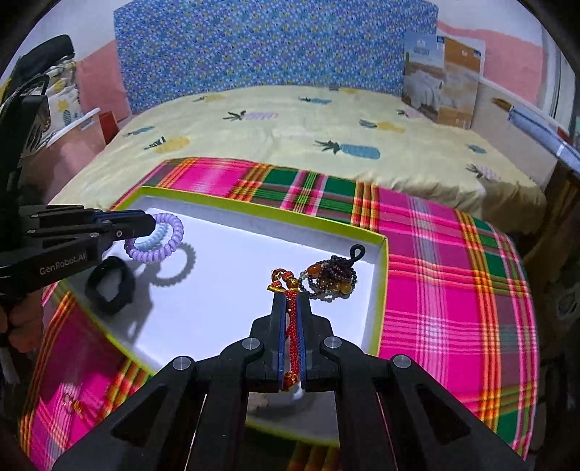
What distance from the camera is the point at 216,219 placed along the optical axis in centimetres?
21.5

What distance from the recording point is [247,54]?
2.849 feet

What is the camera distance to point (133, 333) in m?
0.138

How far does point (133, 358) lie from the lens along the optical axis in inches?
4.03

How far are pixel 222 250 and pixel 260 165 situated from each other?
6.04 inches

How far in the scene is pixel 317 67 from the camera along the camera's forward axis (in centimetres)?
95.8

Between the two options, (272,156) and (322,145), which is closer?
(272,156)

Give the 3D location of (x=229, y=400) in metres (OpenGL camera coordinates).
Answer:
(-0.016, -0.042, -0.047)

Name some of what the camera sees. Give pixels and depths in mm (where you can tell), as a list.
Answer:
- dark beaded bracelet [334,279]
- plaid cloth [452,290]: 163 mm
- black band [110,286]
- purple spiral hair tie [159,249]
- red braided cord bracelet [293,326]
- small trinket [73,403]

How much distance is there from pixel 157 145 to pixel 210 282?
62.3 cm

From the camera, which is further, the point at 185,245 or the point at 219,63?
the point at 219,63

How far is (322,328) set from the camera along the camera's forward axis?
0.084m

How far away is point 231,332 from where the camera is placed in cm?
14.6

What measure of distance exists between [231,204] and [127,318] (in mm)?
141

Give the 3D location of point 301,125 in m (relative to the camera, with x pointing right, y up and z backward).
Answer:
(0.039, 0.369, -0.630)

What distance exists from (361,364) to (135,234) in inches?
6.82

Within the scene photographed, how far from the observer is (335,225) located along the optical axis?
0.575ft

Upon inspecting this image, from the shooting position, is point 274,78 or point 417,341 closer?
point 417,341
